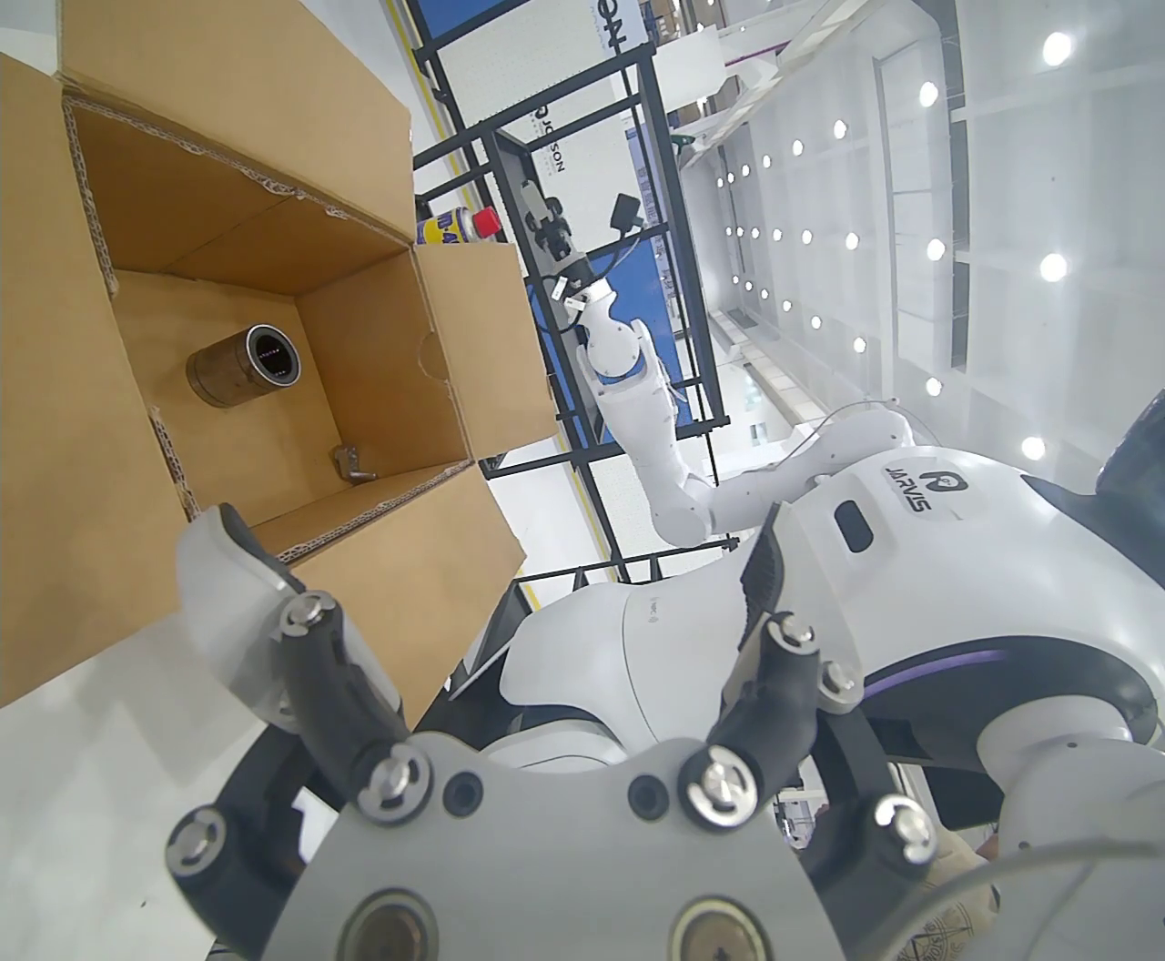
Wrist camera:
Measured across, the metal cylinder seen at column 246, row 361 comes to two inches.
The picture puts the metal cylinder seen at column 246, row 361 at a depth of thirteen inches.
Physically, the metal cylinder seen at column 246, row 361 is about three inches in length.
